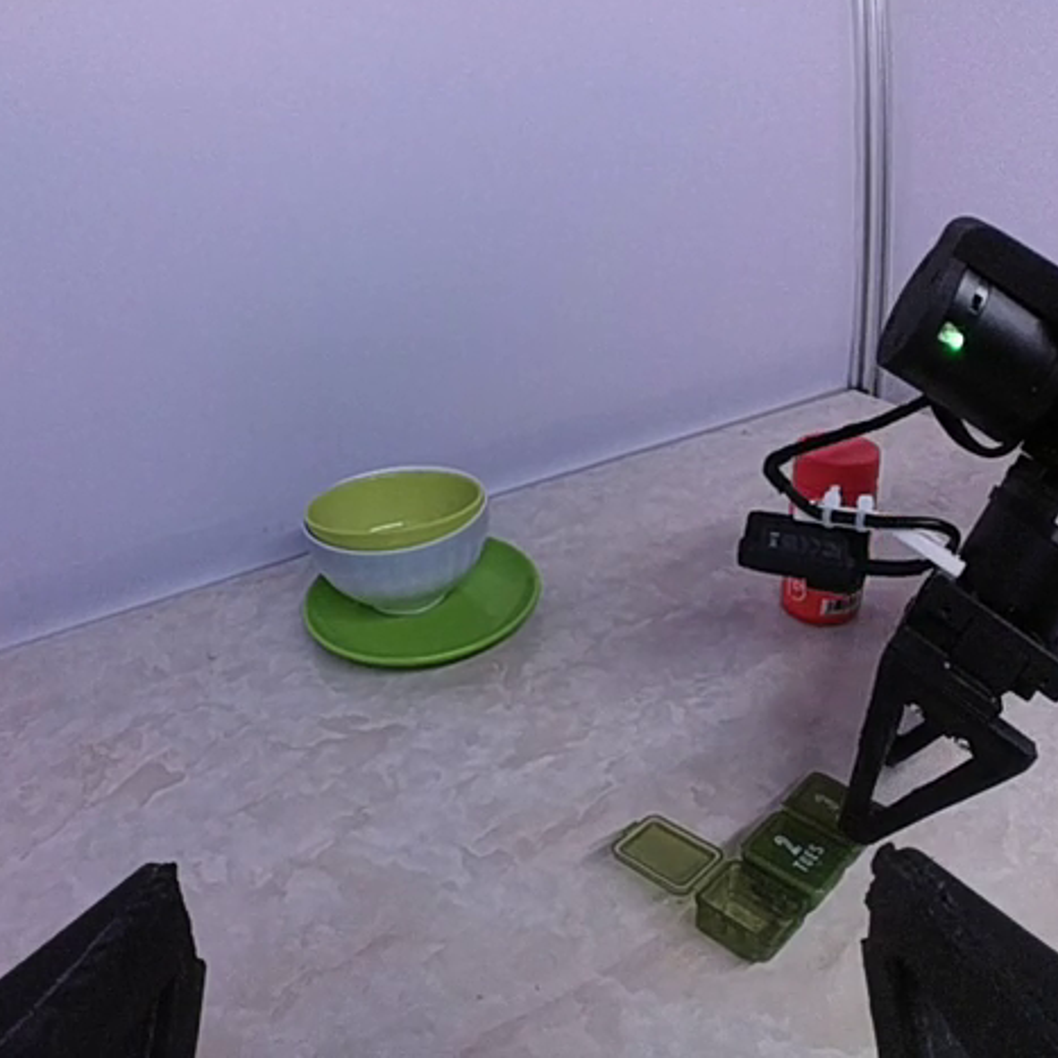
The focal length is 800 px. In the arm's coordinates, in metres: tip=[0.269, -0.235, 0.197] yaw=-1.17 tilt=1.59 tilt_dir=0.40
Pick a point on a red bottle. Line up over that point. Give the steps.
Red bottle: at (846, 463)
Going straight down, the gripper lands: below the image
Offset right in the image ≈ 0.176 m
Offset up in the image ≈ 0.328 m
Image right, in the arm's axes = (cos(yaw), sin(yaw)) = (cos(-1.17), sin(-1.17)) = (0.390, -0.921)
Image up, in the arm's axes = (-sin(yaw), cos(yaw)) = (0.921, 0.390)
Move = offset right × image right + offset up × image up = 0.176 × (0.390, -0.921) + 0.328 × (0.921, 0.390) = (0.371, -0.034) m
New position = tip + move = (0.269, -0.235) + (0.371, -0.034) = (0.640, -0.269) m
Length of the move = √(0.371² + (-0.034)²) = 0.373 m
Already lined up (within 0.02 m)? 0.373 ≥ 0.02, so no
